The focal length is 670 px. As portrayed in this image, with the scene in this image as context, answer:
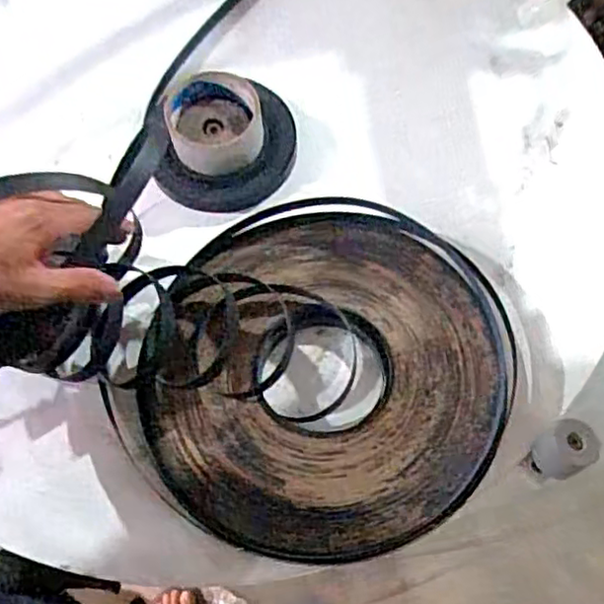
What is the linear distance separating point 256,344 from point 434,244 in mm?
179

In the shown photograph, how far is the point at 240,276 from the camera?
56.1 cm

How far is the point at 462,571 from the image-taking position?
134.4 cm

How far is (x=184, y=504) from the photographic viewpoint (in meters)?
0.520

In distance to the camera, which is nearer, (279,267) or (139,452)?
(139,452)

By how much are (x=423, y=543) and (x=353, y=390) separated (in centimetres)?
94.9

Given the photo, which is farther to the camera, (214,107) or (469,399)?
(214,107)

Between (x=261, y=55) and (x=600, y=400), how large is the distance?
131.9cm

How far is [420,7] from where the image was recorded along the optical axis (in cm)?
76.5

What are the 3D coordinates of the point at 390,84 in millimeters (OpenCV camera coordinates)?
(100, -242, 782)

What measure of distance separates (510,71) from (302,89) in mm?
235

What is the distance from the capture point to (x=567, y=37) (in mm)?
681

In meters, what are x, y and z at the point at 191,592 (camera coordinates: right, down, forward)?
(-0.230, 0.608, 1.344)

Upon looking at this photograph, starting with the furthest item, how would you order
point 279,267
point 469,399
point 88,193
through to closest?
point 279,267, point 469,399, point 88,193

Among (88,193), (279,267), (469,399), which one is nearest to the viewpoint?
(88,193)

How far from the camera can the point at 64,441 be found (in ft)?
1.810

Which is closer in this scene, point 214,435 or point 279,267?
point 214,435

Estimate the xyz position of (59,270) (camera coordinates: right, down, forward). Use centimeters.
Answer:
(-16.3, -1.9, 46.1)

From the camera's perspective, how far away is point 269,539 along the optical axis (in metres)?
0.497

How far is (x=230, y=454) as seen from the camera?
52.7cm

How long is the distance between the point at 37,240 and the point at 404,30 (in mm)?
507

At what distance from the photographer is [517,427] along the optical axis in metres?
0.524

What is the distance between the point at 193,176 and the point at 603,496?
3.759 feet
